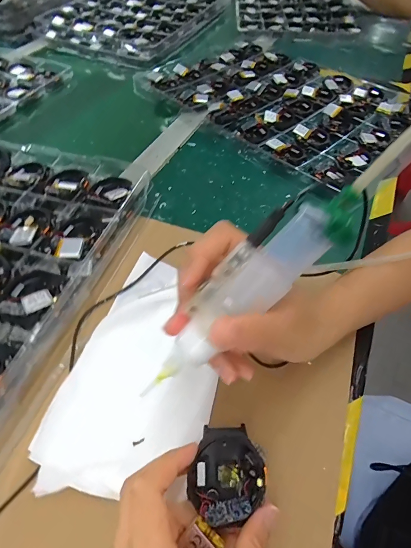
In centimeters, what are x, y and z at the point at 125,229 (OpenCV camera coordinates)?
(-8.9, -5.1, 35.9)

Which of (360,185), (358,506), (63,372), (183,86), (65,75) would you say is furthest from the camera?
(65,75)

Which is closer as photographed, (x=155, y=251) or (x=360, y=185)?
(x=360, y=185)

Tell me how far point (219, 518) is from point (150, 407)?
9.0cm

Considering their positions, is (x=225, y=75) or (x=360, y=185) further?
(x=225, y=75)

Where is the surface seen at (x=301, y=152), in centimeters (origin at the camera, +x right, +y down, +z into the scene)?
(13.4, -16.9, 42.8)

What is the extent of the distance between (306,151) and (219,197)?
14.6 cm

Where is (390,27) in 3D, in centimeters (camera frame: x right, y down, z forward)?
(45.6, -60.8, 72.6)

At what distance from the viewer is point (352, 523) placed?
405 millimetres

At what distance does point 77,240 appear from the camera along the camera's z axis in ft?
1.028

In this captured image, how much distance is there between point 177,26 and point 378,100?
18.57 inches

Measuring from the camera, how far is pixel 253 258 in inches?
7.01

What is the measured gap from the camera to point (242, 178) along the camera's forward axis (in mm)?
421

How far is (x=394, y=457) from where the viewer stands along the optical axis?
0.413 meters

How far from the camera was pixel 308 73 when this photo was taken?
56.9 centimetres

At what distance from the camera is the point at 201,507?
8.06 inches

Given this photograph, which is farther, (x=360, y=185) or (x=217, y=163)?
(x=217, y=163)

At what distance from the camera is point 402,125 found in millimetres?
463

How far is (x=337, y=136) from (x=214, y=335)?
415 millimetres

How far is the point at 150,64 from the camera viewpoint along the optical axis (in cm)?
62.5

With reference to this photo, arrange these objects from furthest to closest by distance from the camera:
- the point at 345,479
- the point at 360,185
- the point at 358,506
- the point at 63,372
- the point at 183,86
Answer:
the point at 183,86, the point at 358,506, the point at 63,372, the point at 345,479, the point at 360,185

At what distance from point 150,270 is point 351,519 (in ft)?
1.273

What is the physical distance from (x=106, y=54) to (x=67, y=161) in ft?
1.350
